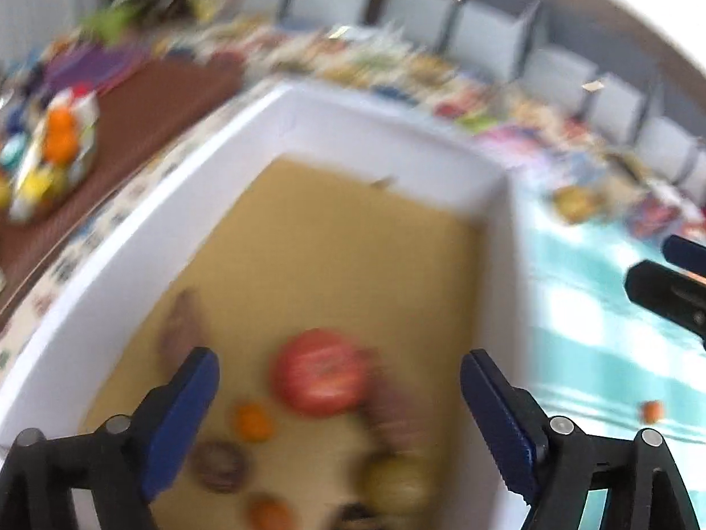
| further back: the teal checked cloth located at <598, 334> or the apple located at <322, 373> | The teal checked cloth |
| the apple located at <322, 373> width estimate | 6 cm |
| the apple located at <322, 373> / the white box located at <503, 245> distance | 24 cm |
